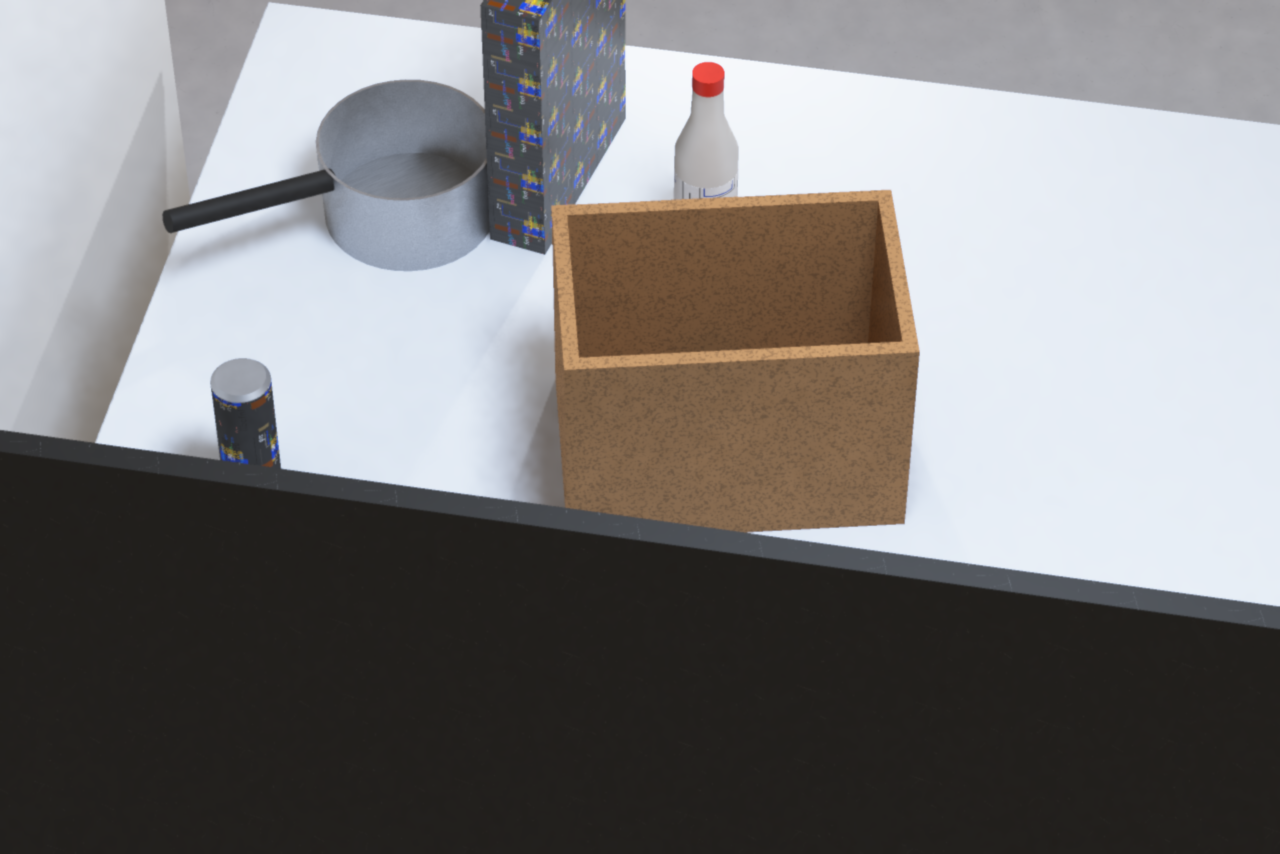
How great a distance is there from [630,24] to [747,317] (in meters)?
1.721

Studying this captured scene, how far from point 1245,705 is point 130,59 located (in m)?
1.561

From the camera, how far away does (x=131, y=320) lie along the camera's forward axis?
11.868ft

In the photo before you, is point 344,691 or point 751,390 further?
point 751,390

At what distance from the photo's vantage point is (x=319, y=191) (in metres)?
3.222

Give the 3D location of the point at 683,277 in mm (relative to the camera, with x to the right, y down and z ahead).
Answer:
(39, -134, 3073)

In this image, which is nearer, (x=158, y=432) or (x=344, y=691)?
(x=344, y=691)

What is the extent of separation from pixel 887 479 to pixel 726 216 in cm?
27.1

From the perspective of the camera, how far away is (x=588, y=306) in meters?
3.092

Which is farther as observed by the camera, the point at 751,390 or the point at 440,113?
the point at 440,113

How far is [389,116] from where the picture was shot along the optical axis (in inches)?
131.55

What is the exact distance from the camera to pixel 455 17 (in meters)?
4.781

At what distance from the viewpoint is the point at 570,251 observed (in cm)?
304.0

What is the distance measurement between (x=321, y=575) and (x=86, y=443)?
190mm

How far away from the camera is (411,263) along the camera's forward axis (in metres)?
3.264

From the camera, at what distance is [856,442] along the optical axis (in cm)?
297.2

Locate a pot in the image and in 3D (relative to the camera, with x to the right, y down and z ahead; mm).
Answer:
[385, 178], at (-248, -242, 3354)

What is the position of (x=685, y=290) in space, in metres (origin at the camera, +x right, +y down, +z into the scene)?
(0.041, -0.122, 3.086)

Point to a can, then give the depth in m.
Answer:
(245,413), 2.989 m
